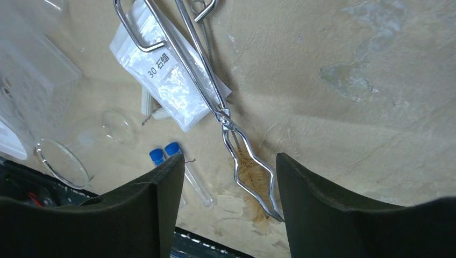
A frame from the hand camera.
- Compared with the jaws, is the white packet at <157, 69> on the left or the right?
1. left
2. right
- 1. left
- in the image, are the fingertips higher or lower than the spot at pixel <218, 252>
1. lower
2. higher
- 2. higher
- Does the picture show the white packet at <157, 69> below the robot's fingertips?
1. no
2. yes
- 1. no
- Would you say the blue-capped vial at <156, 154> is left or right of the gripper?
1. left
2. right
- 1. left
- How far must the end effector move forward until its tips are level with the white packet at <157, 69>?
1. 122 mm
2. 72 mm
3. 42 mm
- 2. 72 mm
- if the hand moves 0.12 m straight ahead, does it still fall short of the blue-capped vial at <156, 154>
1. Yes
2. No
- 2. No
